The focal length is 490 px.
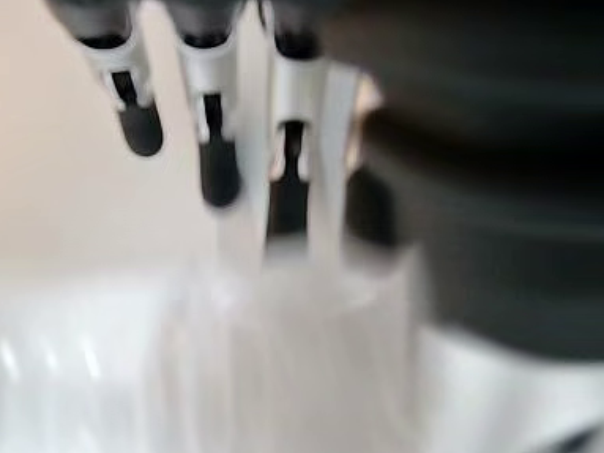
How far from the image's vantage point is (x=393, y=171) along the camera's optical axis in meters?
0.064

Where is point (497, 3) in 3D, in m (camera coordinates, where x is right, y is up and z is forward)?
(0.018, 0.020, 0.051)

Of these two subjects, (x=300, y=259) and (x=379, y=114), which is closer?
(x=379, y=114)

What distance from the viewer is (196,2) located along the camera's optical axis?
0.080 meters

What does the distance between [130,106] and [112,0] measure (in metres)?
0.076

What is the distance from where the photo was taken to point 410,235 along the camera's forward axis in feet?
0.220

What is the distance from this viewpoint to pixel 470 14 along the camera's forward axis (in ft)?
0.171

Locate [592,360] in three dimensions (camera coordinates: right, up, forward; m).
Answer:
(0.037, -0.017, 0.064)

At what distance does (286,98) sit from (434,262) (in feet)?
0.331

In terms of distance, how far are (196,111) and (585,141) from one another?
13.7cm

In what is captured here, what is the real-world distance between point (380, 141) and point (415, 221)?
1.1cm

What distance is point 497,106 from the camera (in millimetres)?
54

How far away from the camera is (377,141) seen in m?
0.066

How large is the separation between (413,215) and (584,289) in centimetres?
2.1

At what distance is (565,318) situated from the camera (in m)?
0.061

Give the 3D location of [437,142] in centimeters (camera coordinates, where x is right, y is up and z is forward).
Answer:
(1.6, 0.9, 6.1)

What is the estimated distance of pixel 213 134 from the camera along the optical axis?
0.175 metres

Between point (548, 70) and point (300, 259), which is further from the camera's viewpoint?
point (300, 259)

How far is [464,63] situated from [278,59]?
0.100 metres

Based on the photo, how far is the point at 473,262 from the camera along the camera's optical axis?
2.45 inches
